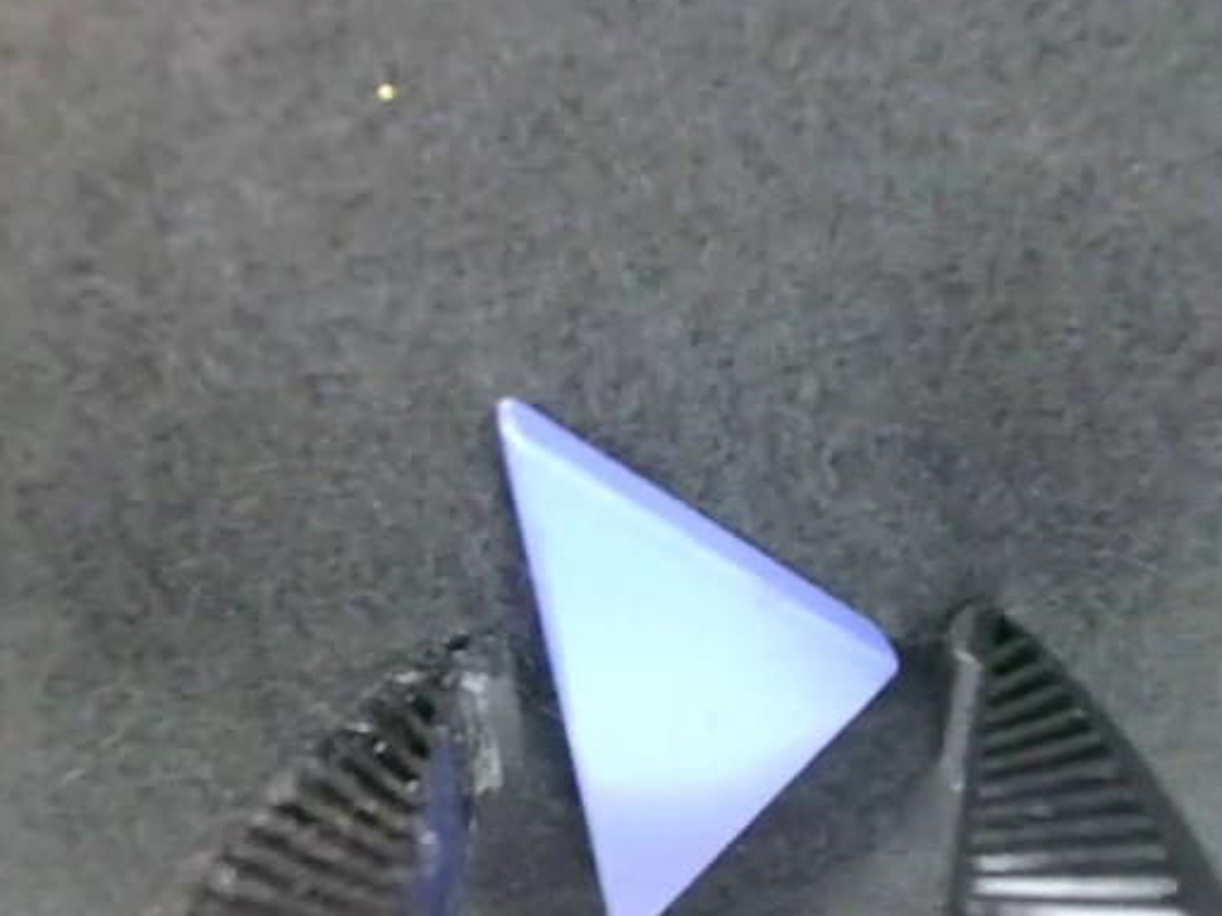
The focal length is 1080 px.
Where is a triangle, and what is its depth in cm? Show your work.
Position in the image: (666, 639)
Endpoints: (553, 676), (846, 606)
Size in pixels = sqrt((846 - 553)^2 + (676 - 606)^2) = 301 px
Actual size ≈ 3.5 cm
Depth = focal length * actual size / size in pixels = 1080 * 3.5 / 301 = 12.6 cm
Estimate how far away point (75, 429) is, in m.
0.111
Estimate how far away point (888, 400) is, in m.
0.117
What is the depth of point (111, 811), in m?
0.135
